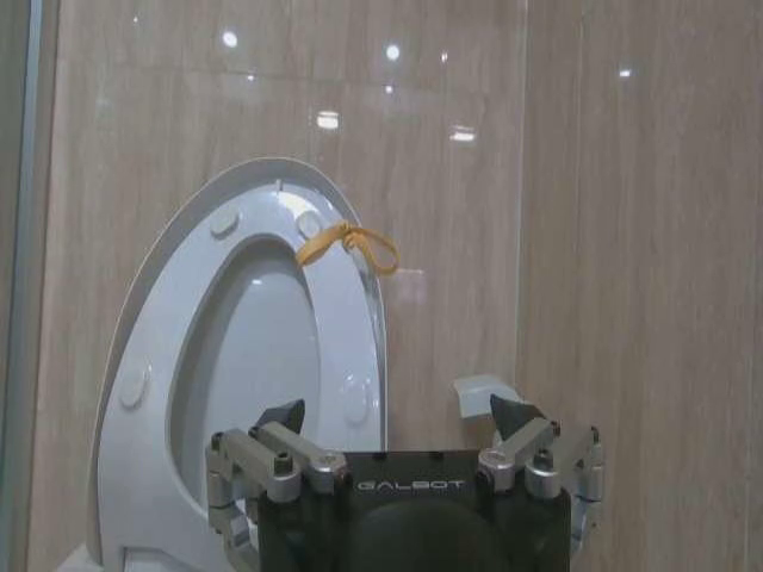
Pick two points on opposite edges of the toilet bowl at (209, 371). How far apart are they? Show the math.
Real size ≈ 37.8 cm
Opposite edges: (111, 350), (385, 411)
Size in pixels = √((385 - 111)² + (411 - 350)²) = 281 px
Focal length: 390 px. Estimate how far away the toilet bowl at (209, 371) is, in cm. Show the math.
Distance from the camera = focal length × real size / size in pixels = 390 × 37.8 / 281 = 52.5 cm
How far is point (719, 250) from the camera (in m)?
0.276
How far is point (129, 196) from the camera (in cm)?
72.2
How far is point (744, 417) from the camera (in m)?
0.250
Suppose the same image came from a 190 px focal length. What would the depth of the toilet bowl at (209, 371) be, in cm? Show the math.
Distance from the camera = focal length × real size / size in pixels = 190 × 37.8 / 281 = 25.6 cm
